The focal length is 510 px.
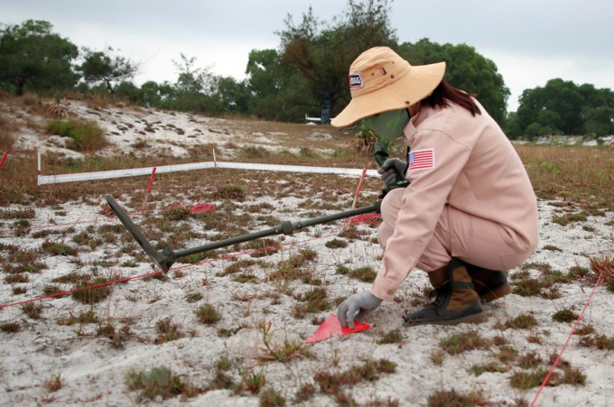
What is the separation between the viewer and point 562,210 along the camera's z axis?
19.0 feet

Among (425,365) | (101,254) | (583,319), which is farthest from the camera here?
(101,254)

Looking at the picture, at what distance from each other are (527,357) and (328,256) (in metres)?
2.05

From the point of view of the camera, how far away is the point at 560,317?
9.25ft

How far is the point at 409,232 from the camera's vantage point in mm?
2348

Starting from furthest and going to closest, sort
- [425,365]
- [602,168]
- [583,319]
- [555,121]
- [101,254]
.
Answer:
1. [555,121]
2. [602,168]
3. [101,254]
4. [583,319]
5. [425,365]

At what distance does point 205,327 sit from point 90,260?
1.71m

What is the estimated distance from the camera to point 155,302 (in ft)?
10.4

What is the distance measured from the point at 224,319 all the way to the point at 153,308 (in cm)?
49

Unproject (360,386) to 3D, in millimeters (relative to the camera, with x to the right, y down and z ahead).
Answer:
(224, 766, 2131)

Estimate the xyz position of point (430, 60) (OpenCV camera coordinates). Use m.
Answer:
(8.83, -10.22, 36.53)

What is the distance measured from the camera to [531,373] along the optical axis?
2174 mm

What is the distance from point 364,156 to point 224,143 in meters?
3.38

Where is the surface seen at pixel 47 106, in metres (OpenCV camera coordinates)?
(-6.33, -2.38, 12.45)

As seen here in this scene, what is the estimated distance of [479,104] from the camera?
8.52 ft

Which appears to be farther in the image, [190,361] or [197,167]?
[197,167]

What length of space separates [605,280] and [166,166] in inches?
266

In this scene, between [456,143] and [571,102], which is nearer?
[456,143]

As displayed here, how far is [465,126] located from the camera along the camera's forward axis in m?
2.40

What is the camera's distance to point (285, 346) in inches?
94.0

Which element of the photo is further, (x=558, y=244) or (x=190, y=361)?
(x=558, y=244)

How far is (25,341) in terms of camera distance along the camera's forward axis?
8.55ft

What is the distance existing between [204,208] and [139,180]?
243 cm
